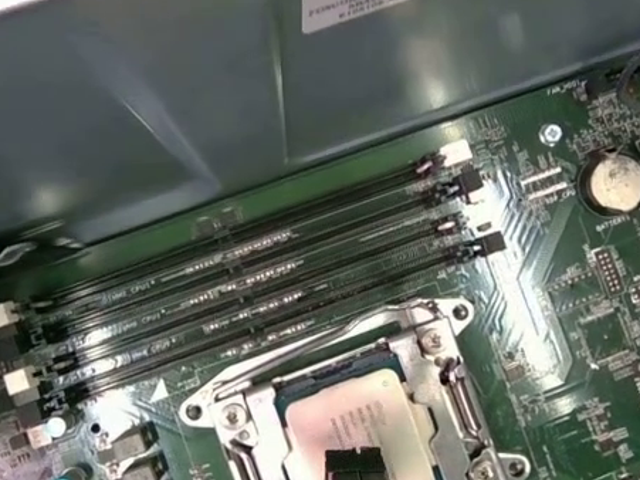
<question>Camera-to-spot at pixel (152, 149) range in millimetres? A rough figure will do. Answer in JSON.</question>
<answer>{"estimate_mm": 118}</answer>
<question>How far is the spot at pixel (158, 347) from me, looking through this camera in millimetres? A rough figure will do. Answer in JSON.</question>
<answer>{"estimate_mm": 183}</answer>
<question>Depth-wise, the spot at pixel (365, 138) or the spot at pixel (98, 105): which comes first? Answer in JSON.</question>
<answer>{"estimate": "spot at pixel (98, 105)"}</answer>
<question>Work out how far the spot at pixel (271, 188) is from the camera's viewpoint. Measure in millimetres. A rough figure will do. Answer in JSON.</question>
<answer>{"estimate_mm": 189}</answer>
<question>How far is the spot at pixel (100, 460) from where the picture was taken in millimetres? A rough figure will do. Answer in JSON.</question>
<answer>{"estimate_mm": 180}</answer>
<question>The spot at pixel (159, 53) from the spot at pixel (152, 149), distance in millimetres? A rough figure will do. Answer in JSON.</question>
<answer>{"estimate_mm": 44}</answer>
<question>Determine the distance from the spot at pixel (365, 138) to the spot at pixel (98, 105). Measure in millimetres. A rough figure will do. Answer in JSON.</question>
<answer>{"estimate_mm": 110}</answer>
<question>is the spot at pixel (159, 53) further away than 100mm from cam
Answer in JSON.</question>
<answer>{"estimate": false}</answer>
